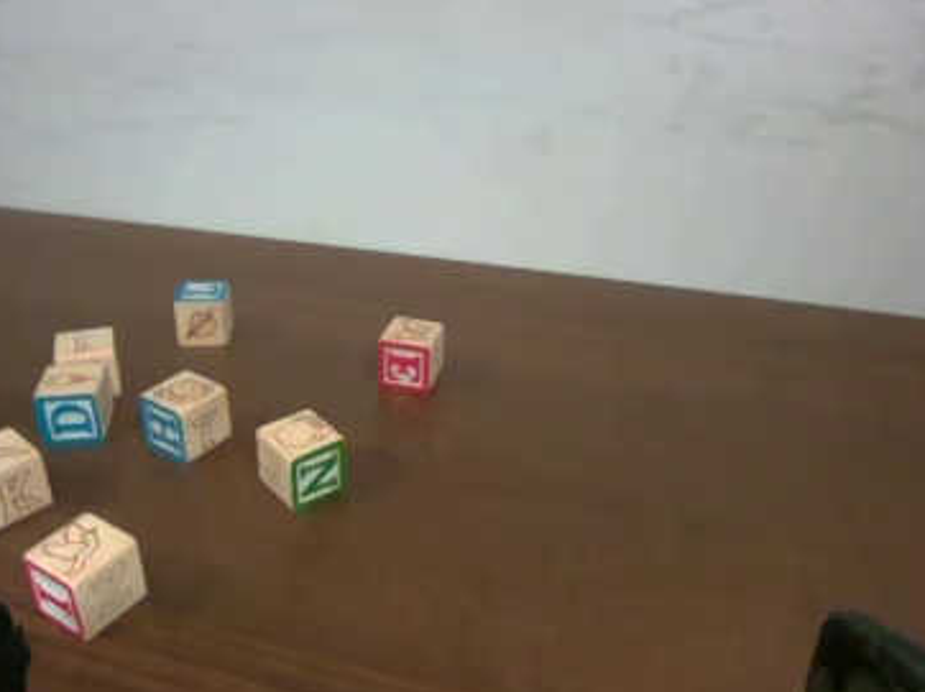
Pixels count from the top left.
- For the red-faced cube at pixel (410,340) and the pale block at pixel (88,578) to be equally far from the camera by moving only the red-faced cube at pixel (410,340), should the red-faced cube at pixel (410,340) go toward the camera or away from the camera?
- toward the camera
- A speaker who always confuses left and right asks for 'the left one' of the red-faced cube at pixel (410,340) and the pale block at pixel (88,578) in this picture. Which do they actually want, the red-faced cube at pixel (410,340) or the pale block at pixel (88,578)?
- the red-faced cube
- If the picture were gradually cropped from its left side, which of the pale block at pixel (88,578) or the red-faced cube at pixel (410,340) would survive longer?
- the red-faced cube
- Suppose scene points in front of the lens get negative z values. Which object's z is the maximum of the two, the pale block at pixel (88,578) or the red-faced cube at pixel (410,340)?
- the pale block
